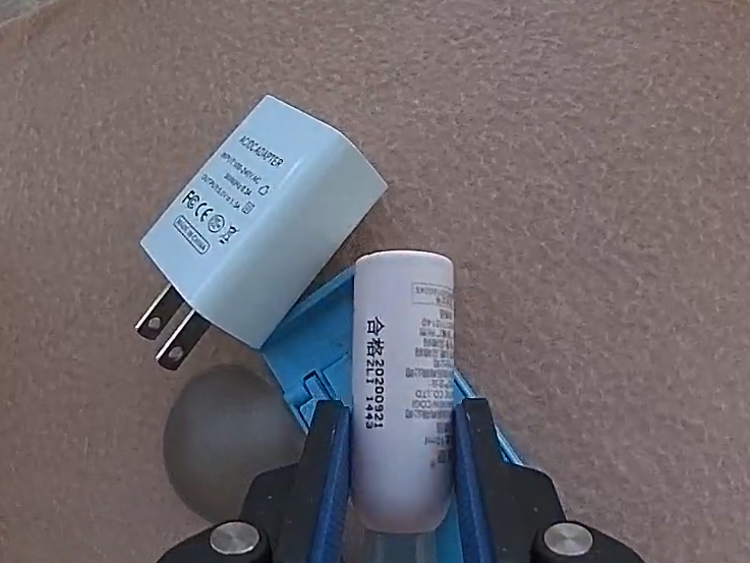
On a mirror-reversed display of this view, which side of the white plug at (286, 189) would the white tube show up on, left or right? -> left
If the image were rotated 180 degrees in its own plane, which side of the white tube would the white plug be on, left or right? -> right
